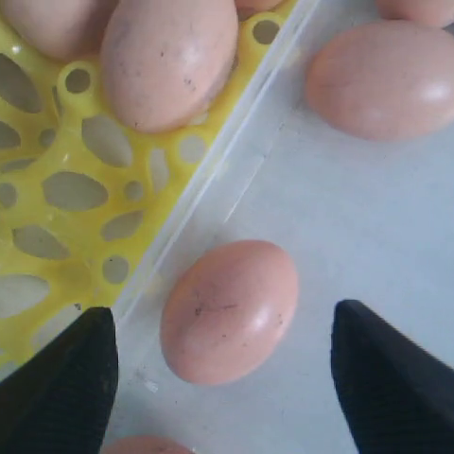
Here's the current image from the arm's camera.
The side offset from the fingertips to the egg works out to 0.3 cm right.
Along where the gripper points, the separation between its tips and the egg is 3.3 cm.
